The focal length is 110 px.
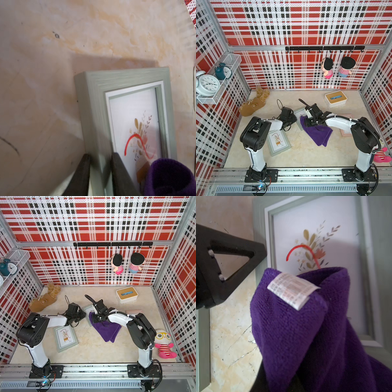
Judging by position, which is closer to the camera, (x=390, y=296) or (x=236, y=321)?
(x=390, y=296)

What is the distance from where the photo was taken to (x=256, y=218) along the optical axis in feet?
0.536

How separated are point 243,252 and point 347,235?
0.120 m

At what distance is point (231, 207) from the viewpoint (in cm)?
17.7

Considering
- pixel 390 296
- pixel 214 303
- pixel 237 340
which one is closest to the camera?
pixel 214 303

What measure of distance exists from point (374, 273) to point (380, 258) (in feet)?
0.049

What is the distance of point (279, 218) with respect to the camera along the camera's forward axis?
155 mm

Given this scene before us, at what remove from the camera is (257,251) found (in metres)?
0.132

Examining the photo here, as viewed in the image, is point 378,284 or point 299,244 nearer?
point 378,284

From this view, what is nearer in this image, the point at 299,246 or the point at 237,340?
the point at 299,246

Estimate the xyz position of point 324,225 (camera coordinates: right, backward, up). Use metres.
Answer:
(0.035, -0.141, 0.077)

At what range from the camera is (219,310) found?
0.181 m

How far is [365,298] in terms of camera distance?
13.0cm

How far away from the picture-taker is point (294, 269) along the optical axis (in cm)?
14.9

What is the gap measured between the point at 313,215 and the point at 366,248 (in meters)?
0.072

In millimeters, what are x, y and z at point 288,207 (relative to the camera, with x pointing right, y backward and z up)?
(-9, -152, 111)

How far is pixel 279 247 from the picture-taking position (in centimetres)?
15.5

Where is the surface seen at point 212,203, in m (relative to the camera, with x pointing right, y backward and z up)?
(-0.162, -0.190, 0.168)

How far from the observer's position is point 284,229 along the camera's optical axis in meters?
0.153

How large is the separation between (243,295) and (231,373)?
0.420 ft

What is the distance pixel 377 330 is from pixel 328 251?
91mm

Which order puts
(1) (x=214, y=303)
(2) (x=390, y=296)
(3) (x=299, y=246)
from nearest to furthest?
1. (1) (x=214, y=303)
2. (2) (x=390, y=296)
3. (3) (x=299, y=246)

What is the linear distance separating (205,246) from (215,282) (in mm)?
31
